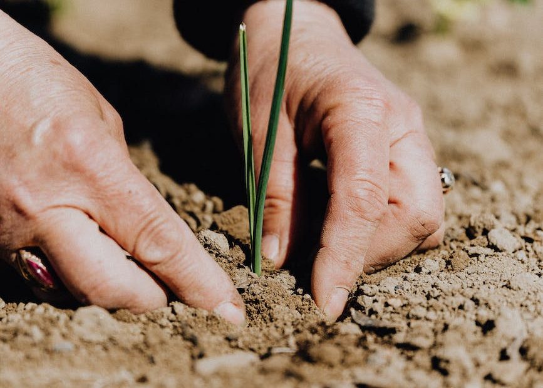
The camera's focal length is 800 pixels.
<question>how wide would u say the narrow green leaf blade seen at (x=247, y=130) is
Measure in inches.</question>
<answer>approx. 0.1 in</answer>
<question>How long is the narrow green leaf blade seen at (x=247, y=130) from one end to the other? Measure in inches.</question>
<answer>approx. 3.2 in</answer>
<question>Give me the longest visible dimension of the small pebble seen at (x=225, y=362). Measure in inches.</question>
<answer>approx. 0.8 in</answer>
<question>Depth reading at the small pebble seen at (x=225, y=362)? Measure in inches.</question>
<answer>approx. 10.2 in</answer>
